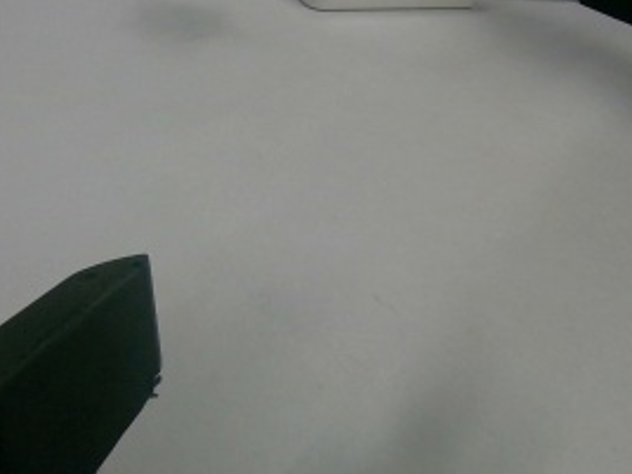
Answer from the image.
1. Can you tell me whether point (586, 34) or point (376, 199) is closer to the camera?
Point (376, 199).
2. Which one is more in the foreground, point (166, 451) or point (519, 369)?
Point (166, 451).
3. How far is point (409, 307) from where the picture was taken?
0.189 meters.
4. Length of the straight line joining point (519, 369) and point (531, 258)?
0.061 meters.
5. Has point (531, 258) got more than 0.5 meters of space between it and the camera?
No.
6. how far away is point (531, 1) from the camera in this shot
0.471 meters.
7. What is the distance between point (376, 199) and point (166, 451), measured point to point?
0.134 meters.
